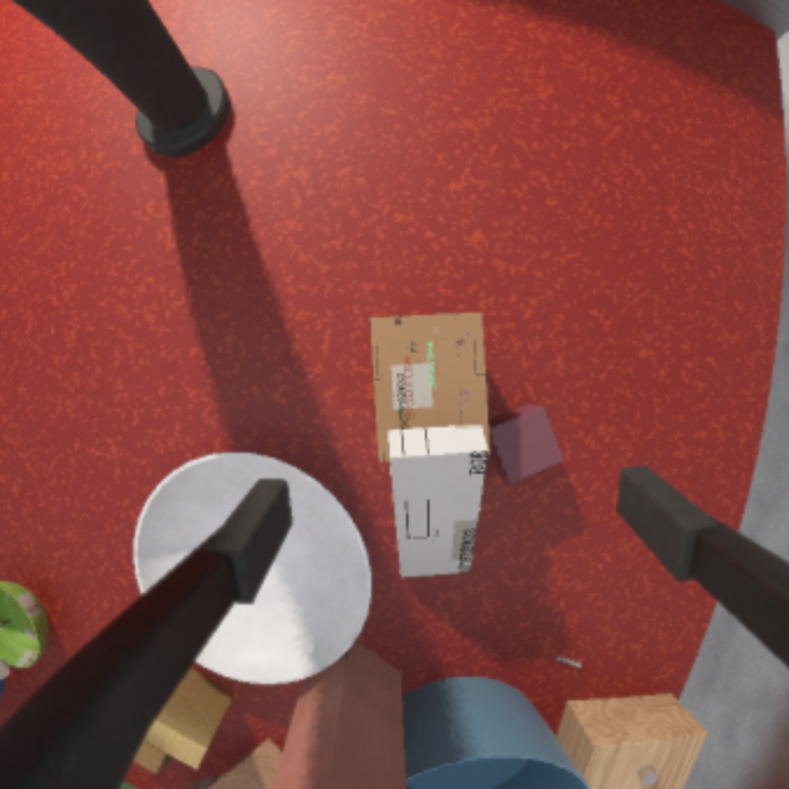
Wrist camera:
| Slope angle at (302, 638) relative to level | 37 deg |
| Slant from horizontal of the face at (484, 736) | 86 deg |
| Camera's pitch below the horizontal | 89 deg |
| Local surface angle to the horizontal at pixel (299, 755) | 90 deg |
